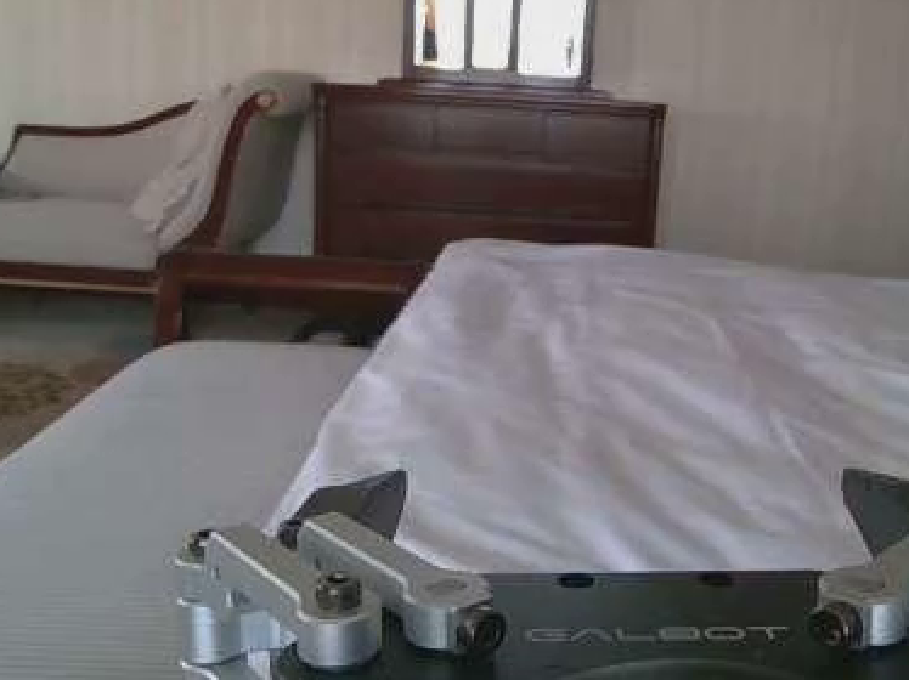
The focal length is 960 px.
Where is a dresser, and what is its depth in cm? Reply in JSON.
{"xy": [428, 166], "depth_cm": 317.8}
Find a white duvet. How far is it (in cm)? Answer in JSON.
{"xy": [589, 409], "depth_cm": 93.9}
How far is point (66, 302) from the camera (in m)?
3.45
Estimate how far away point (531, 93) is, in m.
3.20
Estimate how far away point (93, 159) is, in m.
3.46
